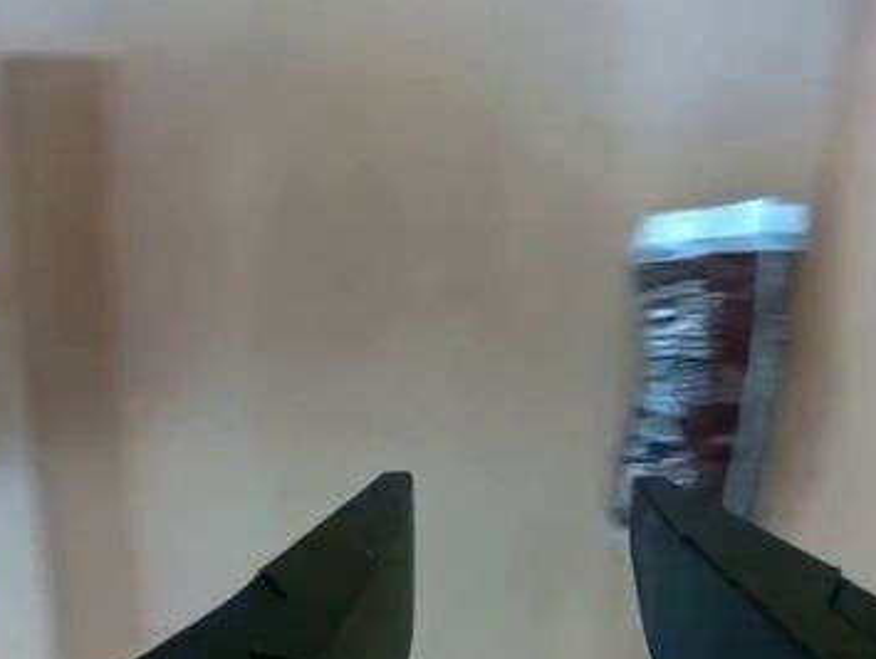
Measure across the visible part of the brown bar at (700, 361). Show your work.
Actual span ≈ 2.8 cm
Endpoints: (638, 356), (786, 368)
Apparent span = √((786 - 638)² + (368 - 356)²) = 148 px
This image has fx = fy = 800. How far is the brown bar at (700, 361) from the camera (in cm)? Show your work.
Distance from the camera = focal length × actual span / apparent span = 800 × 2.8 / 148 = 15.1 cm
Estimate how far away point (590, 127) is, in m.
0.154
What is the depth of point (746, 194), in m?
0.155
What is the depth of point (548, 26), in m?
0.149
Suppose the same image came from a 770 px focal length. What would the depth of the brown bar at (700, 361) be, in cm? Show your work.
Distance from the camera = focal length × actual span / apparent span = 770 × 2.8 / 148 = 14.6 cm
